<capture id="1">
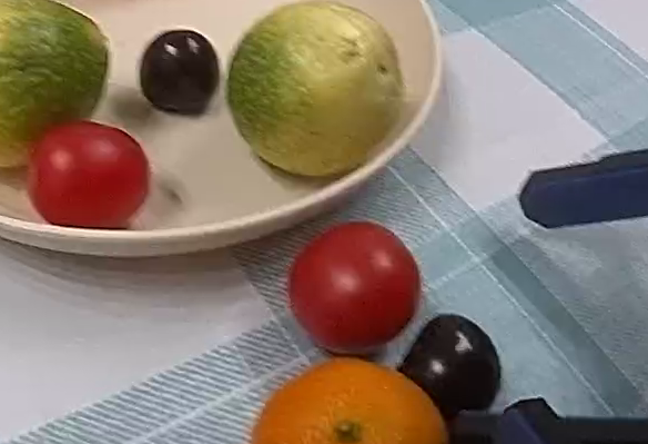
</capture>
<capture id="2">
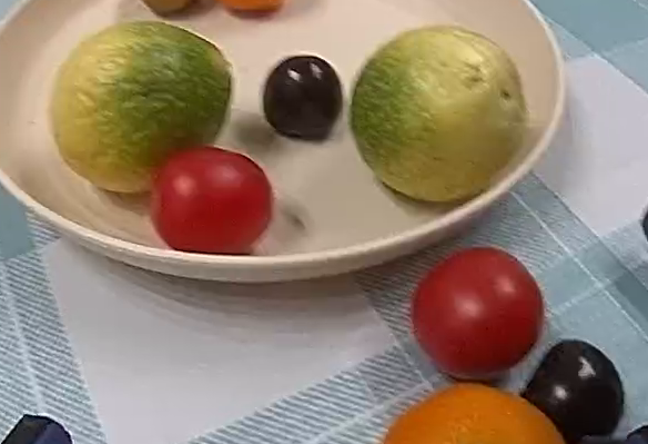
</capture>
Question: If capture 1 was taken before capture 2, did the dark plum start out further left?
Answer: Yes.

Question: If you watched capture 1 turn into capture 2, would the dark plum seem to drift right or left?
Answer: Right.

